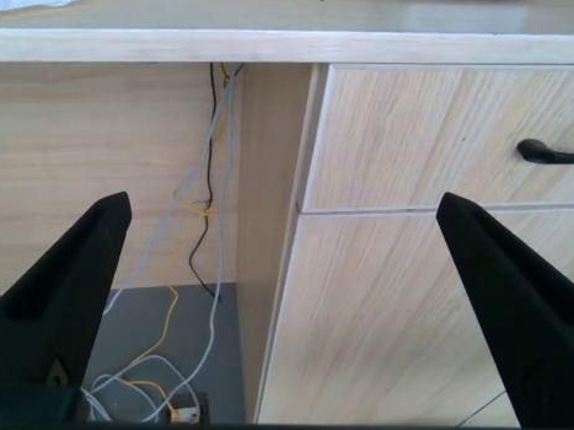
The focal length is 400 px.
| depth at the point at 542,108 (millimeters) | 314 |
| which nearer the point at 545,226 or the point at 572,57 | point at 572,57 |
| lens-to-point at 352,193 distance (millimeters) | 358 |
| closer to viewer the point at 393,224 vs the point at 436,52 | point at 436,52 |
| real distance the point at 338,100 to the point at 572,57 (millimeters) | 158 |
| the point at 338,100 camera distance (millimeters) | 276 |
